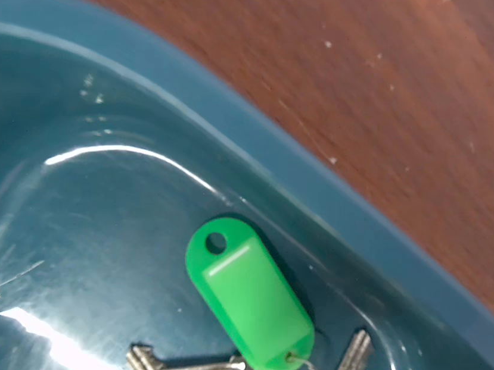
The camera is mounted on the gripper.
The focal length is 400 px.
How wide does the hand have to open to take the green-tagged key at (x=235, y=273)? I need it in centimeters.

2.3

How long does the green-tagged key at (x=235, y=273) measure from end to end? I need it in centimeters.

5.1

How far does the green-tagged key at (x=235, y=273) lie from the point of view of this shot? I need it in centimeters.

11.8

